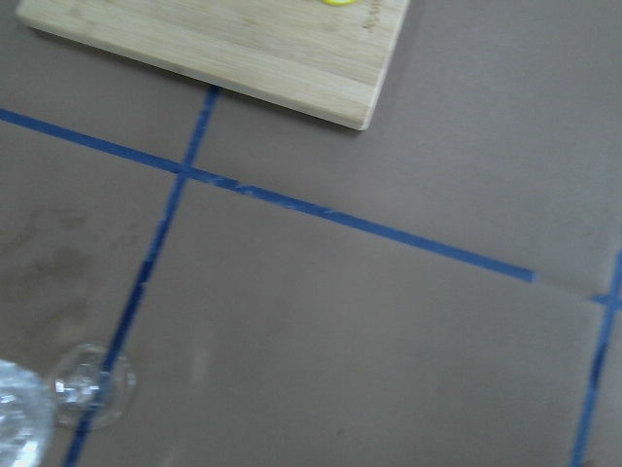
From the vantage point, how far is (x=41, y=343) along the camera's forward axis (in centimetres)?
36.9

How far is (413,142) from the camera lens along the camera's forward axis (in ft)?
1.34

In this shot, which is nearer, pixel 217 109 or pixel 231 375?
pixel 231 375

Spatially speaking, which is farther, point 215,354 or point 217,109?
point 217,109

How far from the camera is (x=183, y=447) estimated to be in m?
0.36

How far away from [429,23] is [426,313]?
10.73 inches

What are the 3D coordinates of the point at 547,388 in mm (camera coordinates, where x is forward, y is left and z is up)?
(381, -202, -134)

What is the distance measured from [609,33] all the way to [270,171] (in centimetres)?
35.7

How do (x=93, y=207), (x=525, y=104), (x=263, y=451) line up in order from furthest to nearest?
(x=525, y=104) > (x=93, y=207) > (x=263, y=451)

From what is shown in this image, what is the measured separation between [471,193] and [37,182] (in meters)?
0.38

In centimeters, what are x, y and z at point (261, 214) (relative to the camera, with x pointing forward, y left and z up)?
(39.3, 4.3, 1.5)

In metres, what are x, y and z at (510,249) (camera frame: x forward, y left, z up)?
(0.397, -0.177, -0.016)

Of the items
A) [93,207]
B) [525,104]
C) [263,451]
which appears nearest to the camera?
[263,451]

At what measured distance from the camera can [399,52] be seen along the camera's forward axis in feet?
1.38

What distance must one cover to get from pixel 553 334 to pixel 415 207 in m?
0.16

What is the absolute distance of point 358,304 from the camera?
1.261 ft

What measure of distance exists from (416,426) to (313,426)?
86mm

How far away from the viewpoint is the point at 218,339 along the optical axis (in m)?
0.38

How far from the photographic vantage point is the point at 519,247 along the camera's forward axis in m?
0.40

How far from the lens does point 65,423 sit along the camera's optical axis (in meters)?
0.36

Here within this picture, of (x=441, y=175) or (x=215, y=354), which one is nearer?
(x=215, y=354)

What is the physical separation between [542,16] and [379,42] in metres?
0.17

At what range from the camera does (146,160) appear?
0.40m
